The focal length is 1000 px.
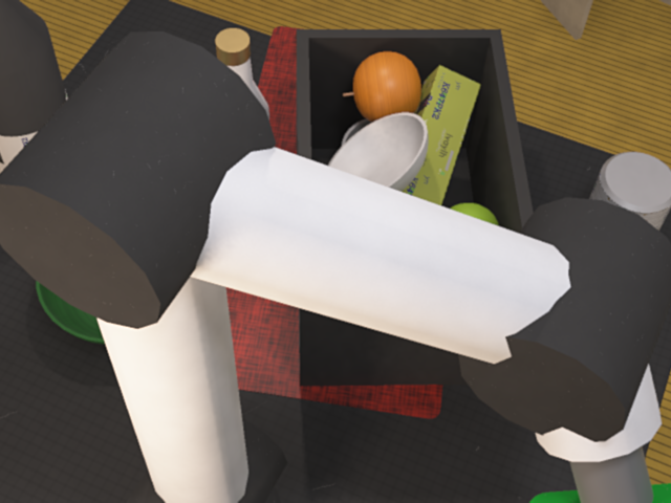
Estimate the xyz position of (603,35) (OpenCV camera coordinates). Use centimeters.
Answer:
(57.7, -46.6, 215.9)

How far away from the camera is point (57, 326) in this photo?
972 mm

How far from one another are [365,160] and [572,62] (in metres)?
1.297

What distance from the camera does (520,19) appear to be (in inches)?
85.77

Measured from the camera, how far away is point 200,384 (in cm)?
56.2

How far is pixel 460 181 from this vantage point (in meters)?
1.084

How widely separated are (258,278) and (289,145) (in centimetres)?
66.4

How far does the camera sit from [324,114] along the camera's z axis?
41.60 inches

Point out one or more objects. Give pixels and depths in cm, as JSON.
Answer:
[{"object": "bowl", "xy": [386, 151], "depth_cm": 93.8}]

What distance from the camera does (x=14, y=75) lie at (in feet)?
2.773

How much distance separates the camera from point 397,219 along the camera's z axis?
0.477 m

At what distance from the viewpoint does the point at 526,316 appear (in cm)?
50.4

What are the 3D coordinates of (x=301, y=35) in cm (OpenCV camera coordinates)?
(-3.3, -21.0, 96.6)

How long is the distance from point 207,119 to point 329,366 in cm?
51.1

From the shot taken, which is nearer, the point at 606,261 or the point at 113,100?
the point at 113,100

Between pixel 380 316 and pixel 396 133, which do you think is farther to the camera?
pixel 396 133

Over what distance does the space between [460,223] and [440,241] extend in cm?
2.1
